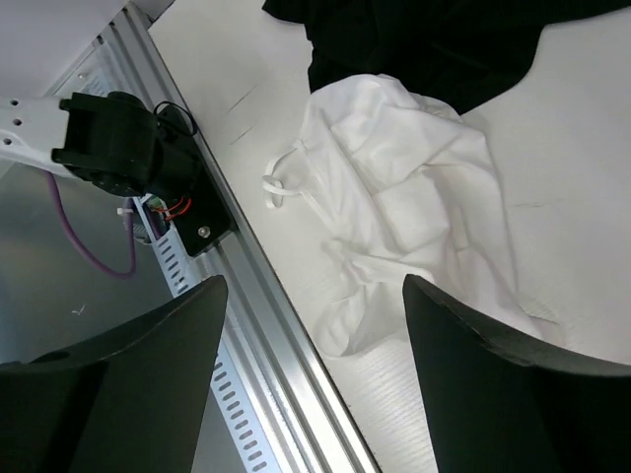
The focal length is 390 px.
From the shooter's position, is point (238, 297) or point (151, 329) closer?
point (151, 329)

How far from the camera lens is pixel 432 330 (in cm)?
11.6

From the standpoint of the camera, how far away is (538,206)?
318mm

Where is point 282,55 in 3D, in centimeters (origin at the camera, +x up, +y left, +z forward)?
(21.5, 3.9, 44.2)

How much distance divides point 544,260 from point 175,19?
1.774 ft

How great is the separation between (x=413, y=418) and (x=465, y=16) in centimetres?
34.5

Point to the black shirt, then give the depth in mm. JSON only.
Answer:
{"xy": [444, 40], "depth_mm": 339}

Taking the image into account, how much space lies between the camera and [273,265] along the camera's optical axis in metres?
0.41

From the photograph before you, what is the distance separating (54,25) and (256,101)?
34.5 centimetres

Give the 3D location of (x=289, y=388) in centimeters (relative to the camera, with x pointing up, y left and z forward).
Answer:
(-14.6, 2.7, 38.1)

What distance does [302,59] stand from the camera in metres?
0.43

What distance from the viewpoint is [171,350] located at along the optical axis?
0.10m

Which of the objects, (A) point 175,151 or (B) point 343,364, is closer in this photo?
(B) point 343,364

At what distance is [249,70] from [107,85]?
9.65 inches

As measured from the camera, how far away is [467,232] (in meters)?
0.34

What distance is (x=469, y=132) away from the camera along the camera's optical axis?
0.34m

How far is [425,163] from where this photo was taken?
0.34 m

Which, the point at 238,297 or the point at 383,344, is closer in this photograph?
the point at 383,344
